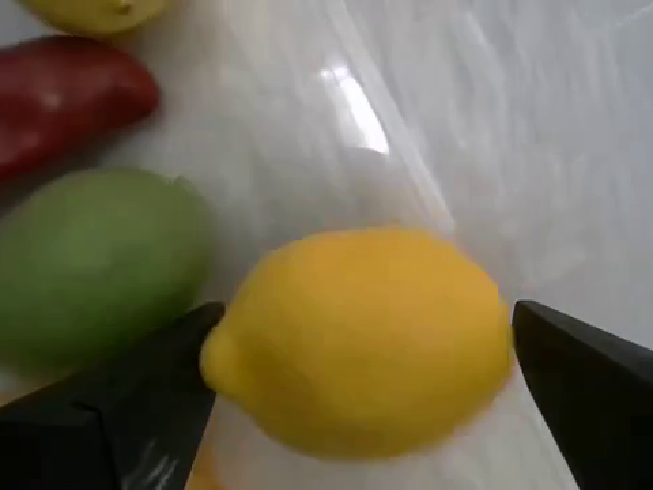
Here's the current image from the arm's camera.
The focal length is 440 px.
1. The yellow lemon at x=357, y=339 is how far from the camera in centimetres?
8.7 centimetres.
2. Work out how far point x=37, y=396 is from the camera's viewpoint. Measure in centimetres.
6.2 centimetres.
